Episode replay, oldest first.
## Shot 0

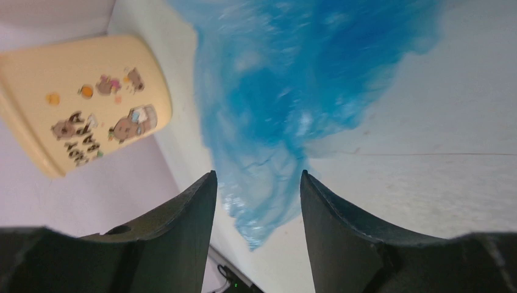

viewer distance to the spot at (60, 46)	43 cm
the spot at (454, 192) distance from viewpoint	17 cm
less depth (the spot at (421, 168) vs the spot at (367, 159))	the spot at (421, 168)
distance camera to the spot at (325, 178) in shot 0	26 cm
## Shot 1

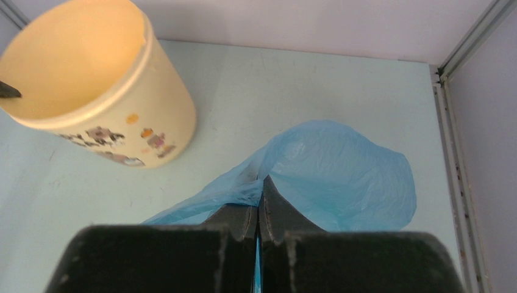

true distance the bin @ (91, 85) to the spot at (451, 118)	77 cm
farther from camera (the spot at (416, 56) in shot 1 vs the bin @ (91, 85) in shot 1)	the spot at (416, 56) in shot 1
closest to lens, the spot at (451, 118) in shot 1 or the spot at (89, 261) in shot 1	the spot at (89, 261) in shot 1
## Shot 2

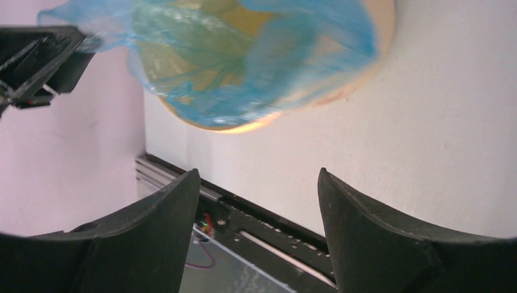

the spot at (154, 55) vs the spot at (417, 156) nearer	the spot at (154, 55)
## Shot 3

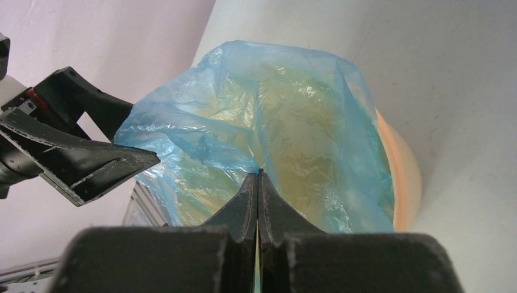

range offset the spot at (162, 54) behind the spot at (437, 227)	35 cm
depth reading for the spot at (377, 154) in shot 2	39 cm
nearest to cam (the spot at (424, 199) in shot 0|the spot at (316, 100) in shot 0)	the spot at (424, 199) in shot 0
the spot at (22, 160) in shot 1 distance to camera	59 cm
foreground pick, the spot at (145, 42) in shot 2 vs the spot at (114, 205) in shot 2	the spot at (145, 42) in shot 2
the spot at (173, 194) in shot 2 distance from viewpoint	11 cm
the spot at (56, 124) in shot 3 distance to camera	27 cm
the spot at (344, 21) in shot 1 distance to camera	62 cm
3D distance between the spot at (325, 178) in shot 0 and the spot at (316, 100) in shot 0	8 cm
